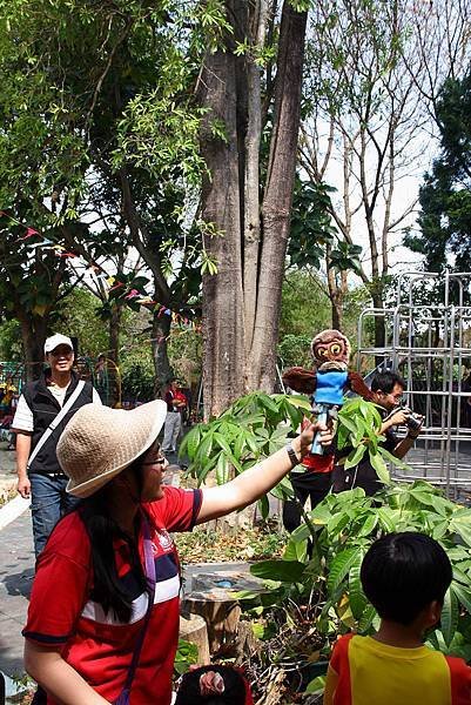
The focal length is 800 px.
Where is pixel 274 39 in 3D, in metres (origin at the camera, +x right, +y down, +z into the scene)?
(0.49, -3.99, 10.16)

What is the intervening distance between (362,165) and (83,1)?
49.5 feet

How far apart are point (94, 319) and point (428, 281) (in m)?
13.5

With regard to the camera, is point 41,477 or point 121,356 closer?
point 41,477

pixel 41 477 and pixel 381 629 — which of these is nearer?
pixel 381 629

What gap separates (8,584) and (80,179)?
500cm

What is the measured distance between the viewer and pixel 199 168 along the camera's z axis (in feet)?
25.0

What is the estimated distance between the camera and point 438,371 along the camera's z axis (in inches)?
725

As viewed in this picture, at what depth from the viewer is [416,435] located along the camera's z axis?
4.22 metres

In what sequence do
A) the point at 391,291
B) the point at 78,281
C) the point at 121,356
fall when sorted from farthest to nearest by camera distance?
the point at 121,356 → the point at 391,291 → the point at 78,281

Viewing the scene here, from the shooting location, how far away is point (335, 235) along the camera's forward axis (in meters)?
11.5

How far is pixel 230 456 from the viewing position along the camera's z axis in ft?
10.8

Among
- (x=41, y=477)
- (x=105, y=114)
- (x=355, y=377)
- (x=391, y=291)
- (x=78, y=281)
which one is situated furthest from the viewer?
(x=391, y=291)

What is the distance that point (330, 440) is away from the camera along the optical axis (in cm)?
252

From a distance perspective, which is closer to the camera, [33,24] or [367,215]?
[33,24]

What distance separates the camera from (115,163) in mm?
8281

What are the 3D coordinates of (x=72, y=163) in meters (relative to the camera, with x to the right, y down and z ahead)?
(-1.92, -2.21, 9.37)

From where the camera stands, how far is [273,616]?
417cm

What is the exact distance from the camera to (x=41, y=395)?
541 cm

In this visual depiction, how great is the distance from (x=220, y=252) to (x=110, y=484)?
5328mm

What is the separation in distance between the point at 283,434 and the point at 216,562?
3.42 metres

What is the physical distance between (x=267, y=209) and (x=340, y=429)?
4457 mm

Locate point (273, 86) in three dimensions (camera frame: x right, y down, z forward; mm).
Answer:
(447, -3163, 9484)
